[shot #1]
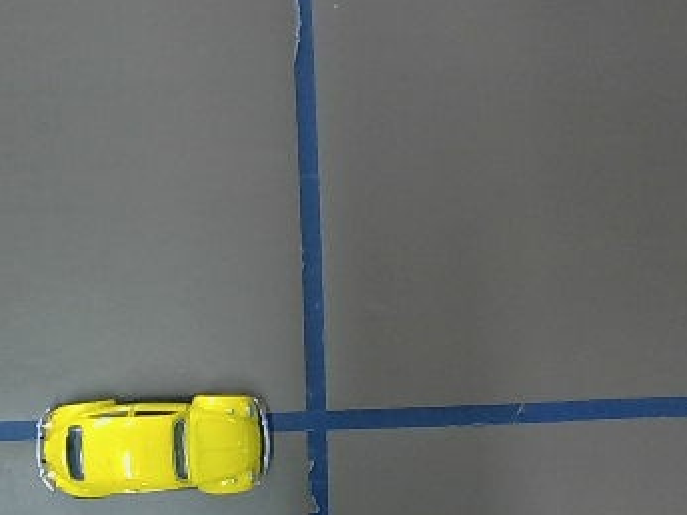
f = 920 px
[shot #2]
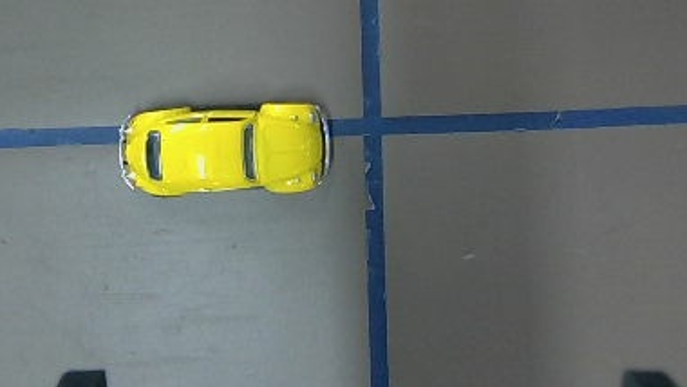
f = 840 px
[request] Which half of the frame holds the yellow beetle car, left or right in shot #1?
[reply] Left.
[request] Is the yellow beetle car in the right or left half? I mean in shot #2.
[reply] Left.
